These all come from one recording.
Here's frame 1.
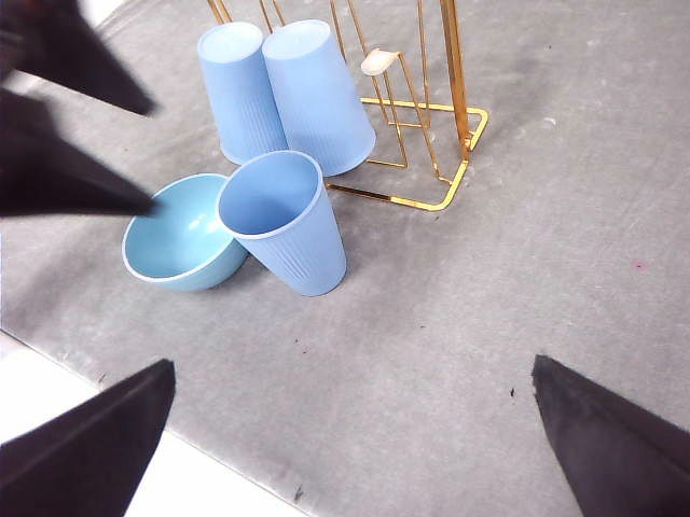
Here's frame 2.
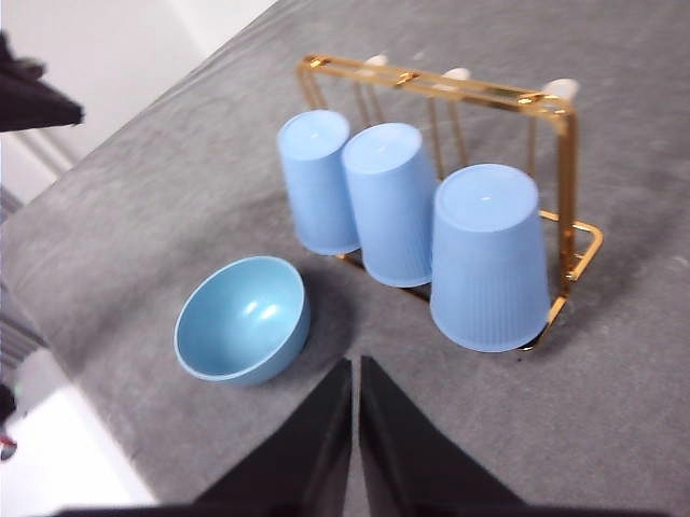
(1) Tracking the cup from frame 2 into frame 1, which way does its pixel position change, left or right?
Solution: Left.
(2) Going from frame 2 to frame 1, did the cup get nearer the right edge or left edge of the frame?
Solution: Left edge.
